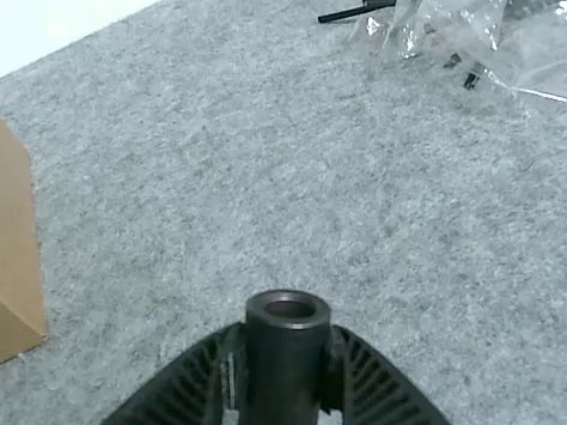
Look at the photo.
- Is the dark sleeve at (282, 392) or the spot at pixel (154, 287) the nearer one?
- The dark sleeve at (282, 392) is nearer the lens.
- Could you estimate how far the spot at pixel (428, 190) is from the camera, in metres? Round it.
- 0.24 metres or so.
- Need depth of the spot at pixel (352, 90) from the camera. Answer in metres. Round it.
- The spot at pixel (352, 90) sits about 0.30 metres away.
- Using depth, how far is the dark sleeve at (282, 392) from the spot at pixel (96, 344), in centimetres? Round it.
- approx 14 centimetres
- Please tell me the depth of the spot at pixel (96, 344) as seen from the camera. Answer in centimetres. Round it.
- I'd estimate 23 centimetres.
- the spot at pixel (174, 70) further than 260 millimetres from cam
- yes
